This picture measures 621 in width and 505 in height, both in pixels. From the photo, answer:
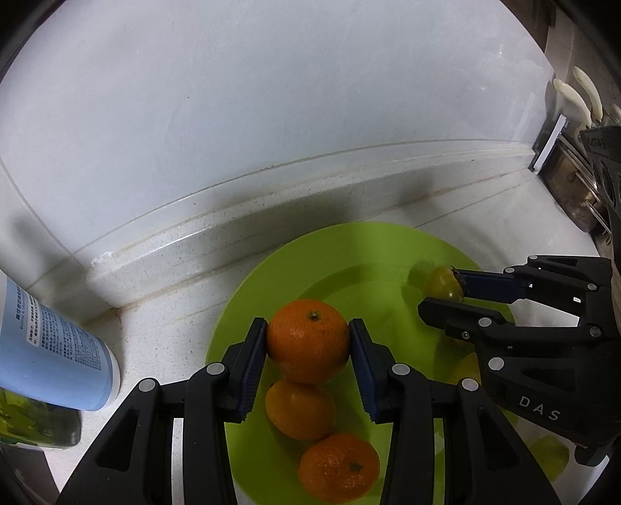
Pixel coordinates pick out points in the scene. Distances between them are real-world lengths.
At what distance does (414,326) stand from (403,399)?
9.6 centimetres

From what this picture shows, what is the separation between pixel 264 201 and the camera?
6.02 inches

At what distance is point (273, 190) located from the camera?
0.504 feet

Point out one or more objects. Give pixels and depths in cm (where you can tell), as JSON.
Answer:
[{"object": "raised counter ledge", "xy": [271, 218], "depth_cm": 16.0}, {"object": "lime green plate", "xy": [248, 295], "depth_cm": 14.2}, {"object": "blue-and-white bottle", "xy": [50, 350]}]

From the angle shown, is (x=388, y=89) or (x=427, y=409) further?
(x=388, y=89)

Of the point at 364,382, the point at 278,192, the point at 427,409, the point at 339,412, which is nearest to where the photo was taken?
the point at 427,409

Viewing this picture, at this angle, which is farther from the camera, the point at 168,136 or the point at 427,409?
the point at 168,136

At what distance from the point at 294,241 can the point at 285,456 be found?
0.136 m

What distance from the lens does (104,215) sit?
0.105 metres

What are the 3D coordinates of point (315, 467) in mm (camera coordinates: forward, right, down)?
(77, 4, 90)

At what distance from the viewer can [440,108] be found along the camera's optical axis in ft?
0.494

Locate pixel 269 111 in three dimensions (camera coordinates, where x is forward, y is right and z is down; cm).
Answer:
(11.1, -2.1, -8.4)

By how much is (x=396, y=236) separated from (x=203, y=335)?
6.21 inches

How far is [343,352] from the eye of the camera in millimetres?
99

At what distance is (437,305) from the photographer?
0.390 feet

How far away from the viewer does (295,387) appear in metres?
0.102

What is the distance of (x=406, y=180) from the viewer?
191 mm

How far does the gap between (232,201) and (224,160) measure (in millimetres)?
30
